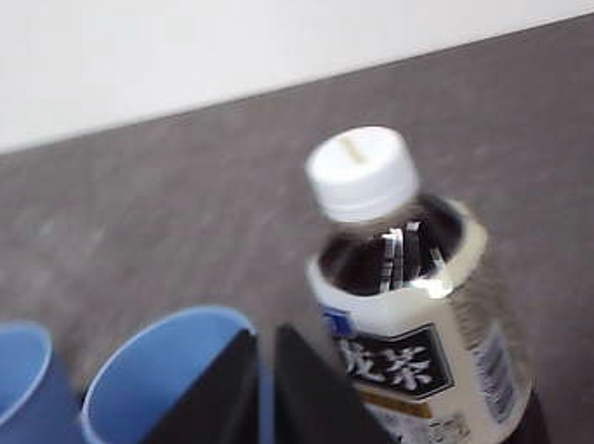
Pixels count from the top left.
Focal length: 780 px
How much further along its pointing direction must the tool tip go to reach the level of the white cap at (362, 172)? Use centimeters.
11.9 cm
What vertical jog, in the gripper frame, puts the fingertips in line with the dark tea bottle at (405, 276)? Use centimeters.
4.7 cm down
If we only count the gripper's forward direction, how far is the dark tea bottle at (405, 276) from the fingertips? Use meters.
0.108 m
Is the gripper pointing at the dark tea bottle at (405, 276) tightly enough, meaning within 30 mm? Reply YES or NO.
NO
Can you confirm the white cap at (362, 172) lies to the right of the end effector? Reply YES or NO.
YES
